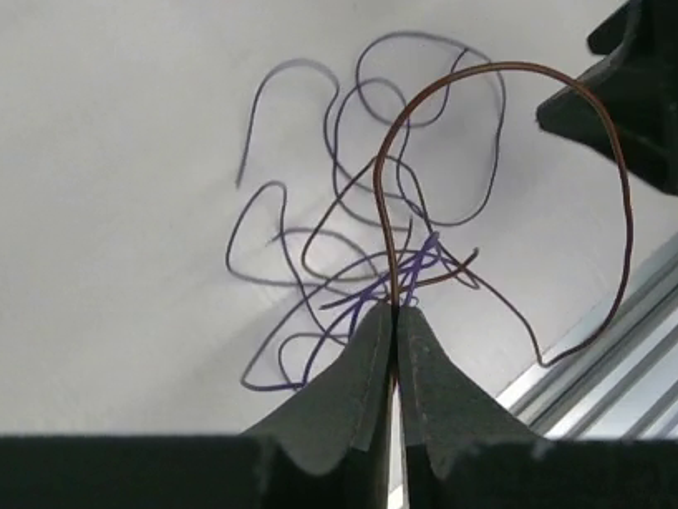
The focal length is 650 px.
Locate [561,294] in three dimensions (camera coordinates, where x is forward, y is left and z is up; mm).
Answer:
(437, -150, -28)

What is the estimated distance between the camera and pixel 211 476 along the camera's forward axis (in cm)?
3.3

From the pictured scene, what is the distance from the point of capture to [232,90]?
1.358 ft

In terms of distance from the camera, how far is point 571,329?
43.7 cm

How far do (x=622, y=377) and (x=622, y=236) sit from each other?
9.9cm

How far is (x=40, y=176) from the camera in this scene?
0.390m

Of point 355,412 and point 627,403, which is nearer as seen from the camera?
point 355,412

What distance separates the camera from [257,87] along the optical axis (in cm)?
41.7

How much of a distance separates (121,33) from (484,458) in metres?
0.426

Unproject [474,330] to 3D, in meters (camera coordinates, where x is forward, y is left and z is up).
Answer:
(0.424, -0.087, -0.051)

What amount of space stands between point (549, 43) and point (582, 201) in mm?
116

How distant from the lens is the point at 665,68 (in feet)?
0.728

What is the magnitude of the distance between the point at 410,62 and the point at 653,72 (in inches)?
8.90

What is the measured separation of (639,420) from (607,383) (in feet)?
0.115

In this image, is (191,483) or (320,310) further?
(320,310)

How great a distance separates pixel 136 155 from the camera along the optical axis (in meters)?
0.400

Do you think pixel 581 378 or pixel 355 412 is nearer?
pixel 355 412

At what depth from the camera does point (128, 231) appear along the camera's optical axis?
395 millimetres

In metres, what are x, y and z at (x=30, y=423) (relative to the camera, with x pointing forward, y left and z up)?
(0.375, 0.172, -0.094)

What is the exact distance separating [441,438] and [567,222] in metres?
0.399

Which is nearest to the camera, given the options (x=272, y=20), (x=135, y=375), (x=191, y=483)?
(x=191, y=483)

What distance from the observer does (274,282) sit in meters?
0.405

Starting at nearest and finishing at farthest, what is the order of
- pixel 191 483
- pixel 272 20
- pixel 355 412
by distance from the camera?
1. pixel 191 483
2. pixel 355 412
3. pixel 272 20
